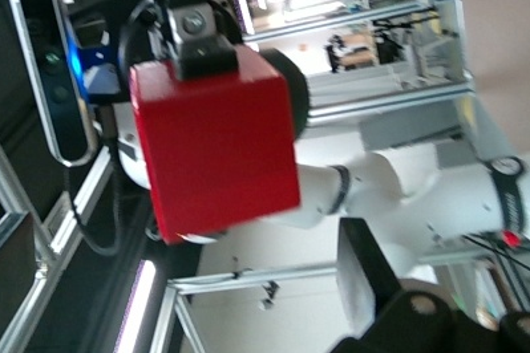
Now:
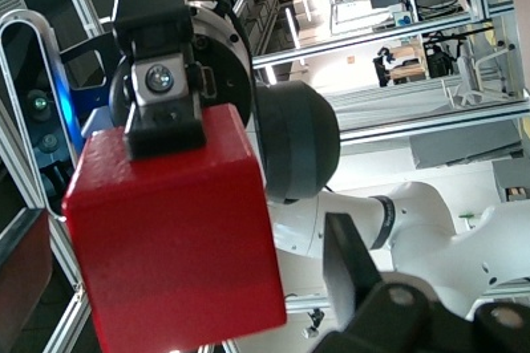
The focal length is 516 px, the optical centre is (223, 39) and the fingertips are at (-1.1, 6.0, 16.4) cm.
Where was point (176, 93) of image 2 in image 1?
[207, 33]
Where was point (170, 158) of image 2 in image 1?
[212, 78]
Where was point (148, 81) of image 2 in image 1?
[183, 24]
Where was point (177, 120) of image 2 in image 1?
[213, 51]
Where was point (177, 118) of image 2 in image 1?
[211, 51]
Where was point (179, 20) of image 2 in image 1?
out of view
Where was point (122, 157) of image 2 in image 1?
[172, 78]
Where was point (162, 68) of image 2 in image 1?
[196, 13]
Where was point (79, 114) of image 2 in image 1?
[84, 71]
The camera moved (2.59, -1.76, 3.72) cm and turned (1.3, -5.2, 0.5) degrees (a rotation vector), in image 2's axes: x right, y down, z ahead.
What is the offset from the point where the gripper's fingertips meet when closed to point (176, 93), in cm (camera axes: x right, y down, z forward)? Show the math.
Same point in image 1: (207, 33)
Lens distortion: small
Without the rotation = (207, 33) rotated by (-1.3, 5.2, -0.5) degrees = (254, 45)
Parallax in x = 254 - 176 = 78 px
Pixels from centre = 254 - 223 = 31 px
Depth = (focal length · move right - pixels from centre · move ahead) / parallax = (516 · 2.59 - 31 · 3.72) / 78 = (1336.44 - 115.32) / 78 = 1221.12 / 78 = 15.7 cm
Right of the camera = (x - centre x) · depth / focal length = (176 - 223) · 15.7 / 516 = -1.4 cm
Down from the camera = (y - centre y) · depth / focal length = (93 - 39) · 15.7 / 516 = 1.6 cm
Offset = (right, down, depth) - fingertips = (-1.4, 1.6, 15.7) - (-1.1, 6.0, 16.4) = (-0.3, -4.4, -0.7) cm
Is that point where the fingertips would close? no
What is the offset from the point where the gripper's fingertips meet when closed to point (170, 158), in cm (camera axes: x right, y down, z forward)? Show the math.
Same point in image 1: (212, 78)
Lens distortion: small
Without the rotation = (212, 78) rotated by (-1.3, 5.2, -0.5) degrees = (259, 90)
Parallax in x = 259 - 170 = 89 px
Pixels from centre = 259 - 223 = 36 px
Depth = (focal length · move right - pixels from centre · move ahead) / parallax = (516 · 2.59 - 36 · 3.72) / 89 = (1336.44 - 133.92) / 89 = 1202.52 / 89 = 13.5 cm
Right of the camera = (x - centre x) · depth / focal length = (170 - 223) · 13.5 / 516 = -1.4 cm
Down from the camera = (y - centre y) · depth / focal length = (158 - 39) · 13.5 / 516 = 3.1 cm
Offset = (right, down, depth) - fingertips = (-1.4, 3.1, 13.5) - (-1.1, 6.0, 16.4) = (-0.3, -2.9, -2.9) cm
Is that point where the fingertips would close? no
